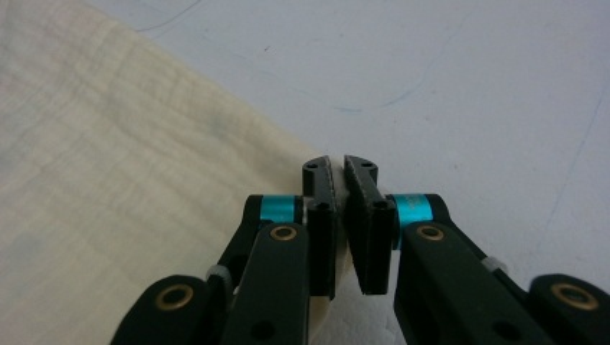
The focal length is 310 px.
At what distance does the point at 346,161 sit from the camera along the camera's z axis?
108mm

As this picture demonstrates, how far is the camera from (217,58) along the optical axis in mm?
162

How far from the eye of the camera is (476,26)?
16.6cm

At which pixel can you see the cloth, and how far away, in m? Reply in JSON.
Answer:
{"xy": [108, 178], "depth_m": 0.132}

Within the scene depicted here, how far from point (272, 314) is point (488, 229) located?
0.101 meters

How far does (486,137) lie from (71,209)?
0.582 ft

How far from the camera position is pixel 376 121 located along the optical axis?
0.462 ft

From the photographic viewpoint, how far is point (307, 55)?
0.161m

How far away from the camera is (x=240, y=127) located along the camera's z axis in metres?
0.120

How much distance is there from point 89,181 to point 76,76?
0.195 ft

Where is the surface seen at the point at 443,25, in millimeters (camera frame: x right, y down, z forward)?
(75, -79, 167)

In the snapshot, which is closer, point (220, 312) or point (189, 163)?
point (220, 312)

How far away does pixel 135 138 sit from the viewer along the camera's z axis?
13.0 cm

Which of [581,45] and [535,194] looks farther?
[581,45]

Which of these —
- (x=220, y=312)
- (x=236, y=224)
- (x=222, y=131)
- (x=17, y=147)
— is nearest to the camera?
(x=220, y=312)

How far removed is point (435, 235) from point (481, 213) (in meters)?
0.062

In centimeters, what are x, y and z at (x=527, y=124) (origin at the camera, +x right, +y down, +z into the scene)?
(9.8, -2.1, 13.7)

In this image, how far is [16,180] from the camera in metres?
0.134
